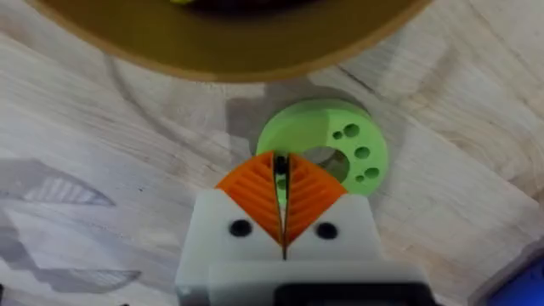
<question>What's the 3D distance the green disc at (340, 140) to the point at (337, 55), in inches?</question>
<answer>4.5 in</answer>
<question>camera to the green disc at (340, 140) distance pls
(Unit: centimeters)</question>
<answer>19.4 cm</answer>
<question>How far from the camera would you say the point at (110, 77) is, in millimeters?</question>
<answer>193 mm</answer>
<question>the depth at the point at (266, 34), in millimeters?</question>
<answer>117 mm</answer>
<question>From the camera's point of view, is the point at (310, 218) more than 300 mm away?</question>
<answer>no</answer>
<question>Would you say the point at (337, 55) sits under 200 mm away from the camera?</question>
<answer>yes</answer>
